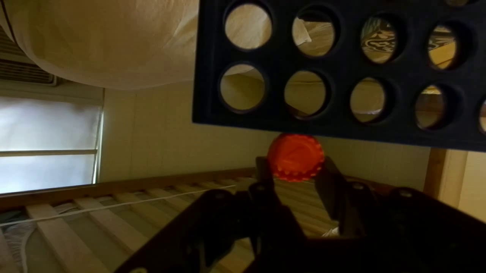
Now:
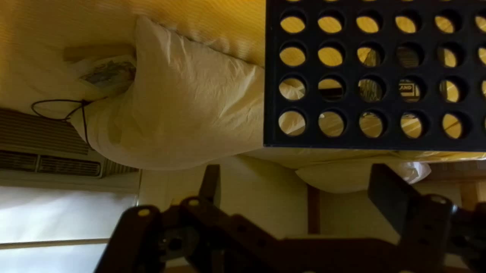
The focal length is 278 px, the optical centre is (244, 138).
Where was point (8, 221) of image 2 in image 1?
out of view
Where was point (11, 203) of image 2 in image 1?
out of view
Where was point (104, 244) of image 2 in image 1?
[68, 155]
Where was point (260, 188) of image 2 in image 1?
[237, 104]
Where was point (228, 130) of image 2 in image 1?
[186, 53]
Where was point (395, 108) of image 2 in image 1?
[411, 80]
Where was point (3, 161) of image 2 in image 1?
out of view
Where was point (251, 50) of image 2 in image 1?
out of view
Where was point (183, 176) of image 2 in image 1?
[153, 88]
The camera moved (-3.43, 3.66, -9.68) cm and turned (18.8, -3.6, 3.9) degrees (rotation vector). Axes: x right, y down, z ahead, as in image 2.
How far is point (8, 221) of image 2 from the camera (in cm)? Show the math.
Match in image 1: out of view, so can't triangulate
Depth ≈ 99.9 cm
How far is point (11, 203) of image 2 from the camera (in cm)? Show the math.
Match in image 1: out of view, so can't triangulate
Depth ≈ 101.2 cm
